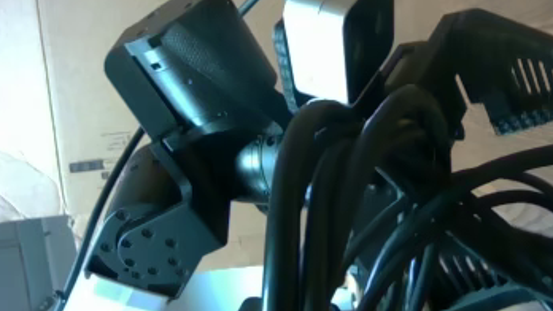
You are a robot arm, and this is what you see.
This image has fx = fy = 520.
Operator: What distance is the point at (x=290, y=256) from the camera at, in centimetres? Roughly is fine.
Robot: It's 8 cm away.
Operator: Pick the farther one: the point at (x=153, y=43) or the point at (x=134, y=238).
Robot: The point at (x=134, y=238), I'd say.
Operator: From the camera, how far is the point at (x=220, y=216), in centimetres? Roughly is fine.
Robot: Its depth is about 28 cm.
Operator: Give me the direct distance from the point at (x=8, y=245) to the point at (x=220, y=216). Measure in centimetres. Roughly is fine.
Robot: Approximately 351 cm.
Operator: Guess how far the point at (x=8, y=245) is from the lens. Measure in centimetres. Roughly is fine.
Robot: About 334 cm.
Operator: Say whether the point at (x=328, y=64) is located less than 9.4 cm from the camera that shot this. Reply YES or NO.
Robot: NO.
